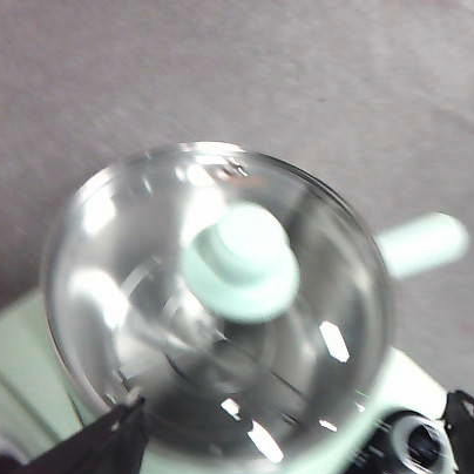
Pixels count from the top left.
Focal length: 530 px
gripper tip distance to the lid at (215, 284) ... 0.102 meters
